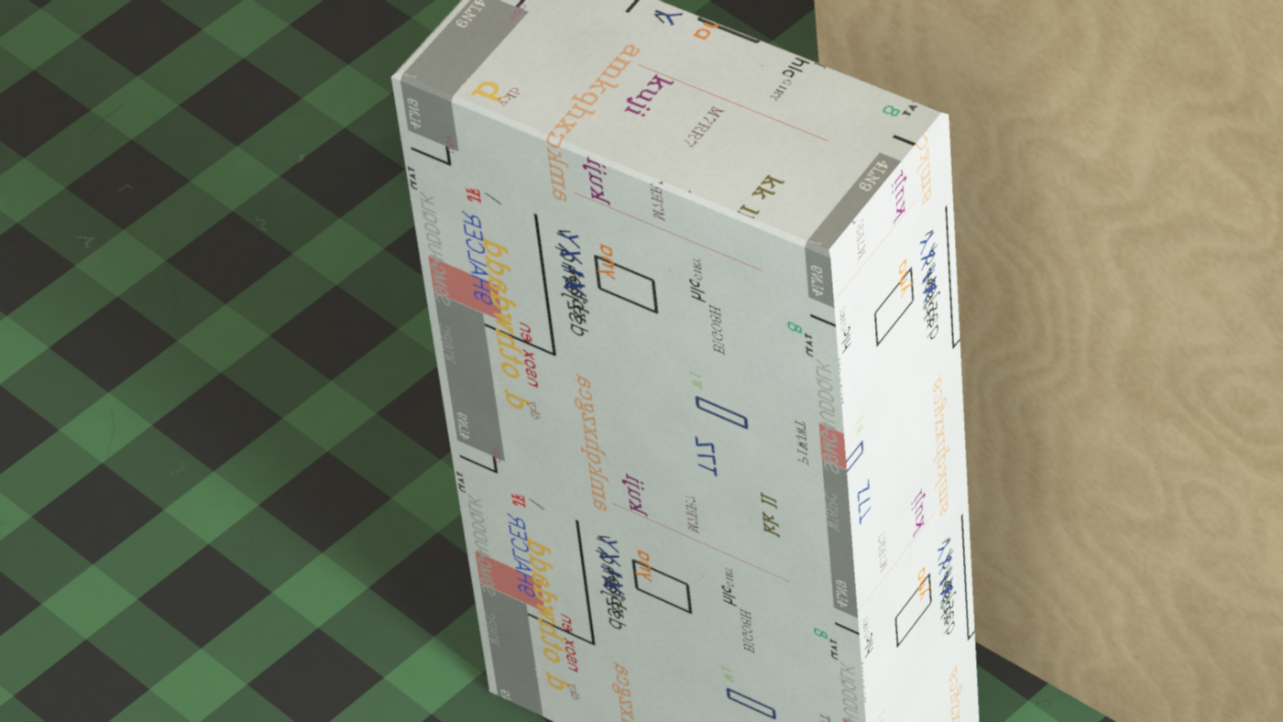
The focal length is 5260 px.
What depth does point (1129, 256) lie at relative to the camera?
88.2cm

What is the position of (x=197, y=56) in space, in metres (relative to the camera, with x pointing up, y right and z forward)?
(0.065, -0.094, 1.119)

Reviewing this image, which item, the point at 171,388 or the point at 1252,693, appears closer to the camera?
the point at 1252,693

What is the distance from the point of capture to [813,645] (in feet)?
3.017

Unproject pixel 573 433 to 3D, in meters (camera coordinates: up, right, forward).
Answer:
(-0.013, -0.012, 0.917)

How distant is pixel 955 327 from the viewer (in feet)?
2.934

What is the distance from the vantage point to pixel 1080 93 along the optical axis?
86.2 centimetres

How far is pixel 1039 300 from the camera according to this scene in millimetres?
908

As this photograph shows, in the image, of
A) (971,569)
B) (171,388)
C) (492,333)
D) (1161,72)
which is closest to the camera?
(1161,72)

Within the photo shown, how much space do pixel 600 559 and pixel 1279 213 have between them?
6.15 inches

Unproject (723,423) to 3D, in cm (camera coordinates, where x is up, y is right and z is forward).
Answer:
(-1.1, 1.4, 88.8)

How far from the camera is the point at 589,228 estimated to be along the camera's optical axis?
87.1 centimetres

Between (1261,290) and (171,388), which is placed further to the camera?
(171,388)

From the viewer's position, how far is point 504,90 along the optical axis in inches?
34.19

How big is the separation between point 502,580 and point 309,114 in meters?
0.173

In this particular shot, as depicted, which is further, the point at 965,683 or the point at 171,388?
the point at 171,388

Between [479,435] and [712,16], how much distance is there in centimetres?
20.4

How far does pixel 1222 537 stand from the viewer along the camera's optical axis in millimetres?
917

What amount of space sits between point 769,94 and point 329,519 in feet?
0.653

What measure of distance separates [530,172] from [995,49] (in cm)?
8.0

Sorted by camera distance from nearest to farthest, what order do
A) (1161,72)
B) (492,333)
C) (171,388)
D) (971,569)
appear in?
(1161,72) < (492,333) < (971,569) < (171,388)

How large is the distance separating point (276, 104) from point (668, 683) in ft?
0.673

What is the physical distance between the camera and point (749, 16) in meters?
1.113
